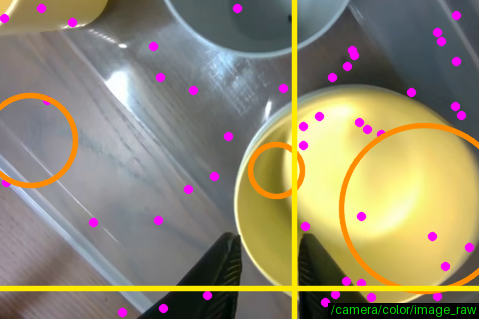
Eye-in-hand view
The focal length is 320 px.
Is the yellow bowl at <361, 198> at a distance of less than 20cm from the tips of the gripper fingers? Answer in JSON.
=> {"result": true}
